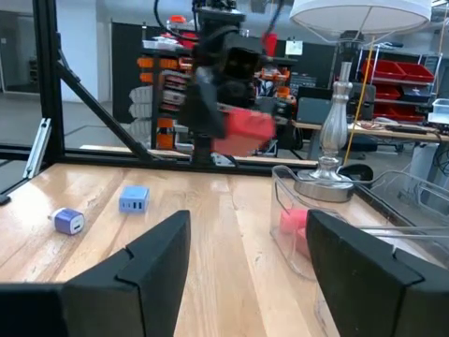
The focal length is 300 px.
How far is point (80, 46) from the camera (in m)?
4.548
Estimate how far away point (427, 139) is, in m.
2.235
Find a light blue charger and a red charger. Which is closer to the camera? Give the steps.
Light blue charger: at (135, 197), depth ≈ 51.8 cm
Red charger: at (249, 124), depth ≈ 32.6 cm
Depths: 32.6 < 51.8
Closer to the camera: red charger
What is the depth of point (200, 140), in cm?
74.9
